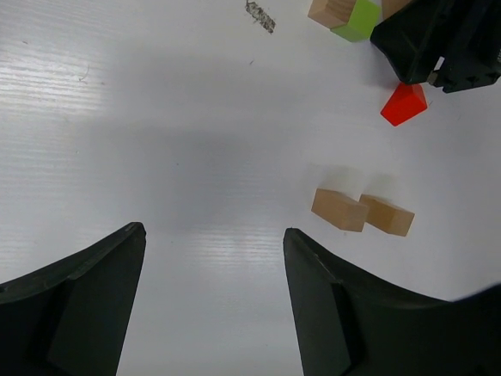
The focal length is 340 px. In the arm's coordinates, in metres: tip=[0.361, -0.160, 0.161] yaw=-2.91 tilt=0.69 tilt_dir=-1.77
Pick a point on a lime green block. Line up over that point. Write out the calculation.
Lime green block: at (366, 12)
Where the gripper would land: (163, 170)
Offset right in the picture ≈ 0.165 m
Offset up in the picture ≈ 0.126 m
Picture right, in the arm's axes = (cos(yaw), sin(yaw)) = (cos(-2.91), sin(-2.91)) = (-0.973, -0.230)
Picture up, in the arm's axes = (-sin(yaw), cos(yaw)) = (0.230, -0.973)
Move = offset right × picture right + offset up × picture up = 0.165 × (-0.973, -0.230) + 0.126 × (0.230, -0.973) = (-0.132, -0.161) m
Target = tip + move = (0.361, -0.160) + (-0.132, -0.161) = (0.229, -0.321) m
Length of the move = √((-0.132)² + (-0.161)²) = 0.208 m
Lined up before the move (within 0.02 m)? 0.208 ≥ 0.02, so no
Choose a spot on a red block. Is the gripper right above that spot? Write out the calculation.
Red block: at (406, 102)
Where the gripper would land: (163, 170)
Offset right in the picture ≈ 0.229 m
Offset up in the picture ≈ 0.056 m
Picture right, in the arm's axes = (cos(yaw), sin(yaw)) = (cos(-2.91), sin(-2.91)) = (-0.973, -0.230)
Picture up, in the arm's axes = (-sin(yaw), cos(yaw)) = (0.230, -0.973)
Move = offset right × picture right + offset up × picture up = 0.229 × (-0.973, -0.230) + 0.056 × (0.230, -0.973) = (-0.210, -0.107) m
Target = tip + move = (0.361, -0.160) + (-0.210, -0.107) = (0.151, -0.267) m
Length of the move = √((-0.210)² + (-0.107)²) = 0.236 m
Lined up (within 0.02 m)? 0.236 ≥ 0.02, so no
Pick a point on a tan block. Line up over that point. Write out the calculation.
Tan block: at (338, 208)
Where the gripper would land: (163, 170)
Offset right in the picture ≈ 0.148 m
Offset up in the picture ≈ -0.036 m
Picture right, in the arm's axes = (cos(yaw), sin(yaw)) = (cos(-2.91), sin(-2.91)) = (-0.973, -0.230)
Picture up, in the arm's axes = (-sin(yaw), cos(yaw)) = (0.230, -0.973)
Move = offset right × picture right + offset up × picture up = 0.148 × (-0.973, -0.230) + (-0.036) × (0.230, -0.973) = (-0.152, 0.001) m
Target = tip + move = (0.361, -0.160) + (-0.152, 0.001) = (0.209, -0.159) m
Length of the move = √((-0.152)² + 0.001²) = 0.152 m
Lined up before the move (within 0.02 m)? 0.152 ≥ 0.02, so no
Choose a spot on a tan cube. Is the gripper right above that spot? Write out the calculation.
Tan cube: at (333, 3)
Where the gripper would land: (163, 170)
Offset right in the picture ≈ 0.135 m
Offset up in the picture ≈ 0.131 m
Picture right, in the arm's axes = (cos(yaw), sin(yaw)) = (cos(-2.91), sin(-2.91)) = (-0.973, -0.230)
Picture up, in the arm's axes = (-sin(yaw), cos(yaw)) = (0.230, -0.973)
Move = offset right × picture right + offset up × picture up = 0.135 × (-0.973, -0.230) + 0.131 × (0.230, -0.973) = (-0.101, -0.159) m
Target = tip + move = (0.361, -0.160) + (-0.101, -0.159) = (0.260, -0.319) m
Length of the move = √((-0.101)² + (-0.159)²) = 0.188 m
Lined up (within 0.02 m)? 0.188 ≥ 0.02, so no
